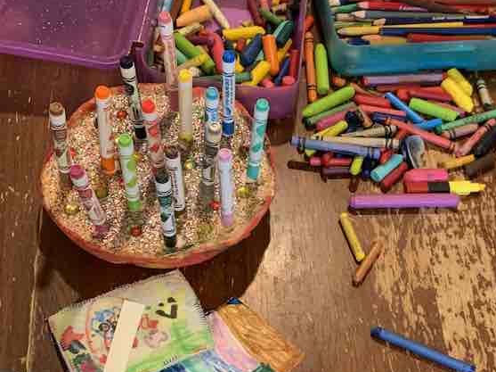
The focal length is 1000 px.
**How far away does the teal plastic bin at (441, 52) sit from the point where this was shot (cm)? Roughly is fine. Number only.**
87

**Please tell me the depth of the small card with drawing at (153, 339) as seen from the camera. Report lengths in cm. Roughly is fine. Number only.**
72

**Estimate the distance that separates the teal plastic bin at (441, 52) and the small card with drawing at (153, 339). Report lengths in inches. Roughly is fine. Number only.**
14

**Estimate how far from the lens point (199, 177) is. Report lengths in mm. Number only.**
767

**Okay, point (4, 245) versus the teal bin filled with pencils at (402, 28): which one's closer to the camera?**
point (4, 245)

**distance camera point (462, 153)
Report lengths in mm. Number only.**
848

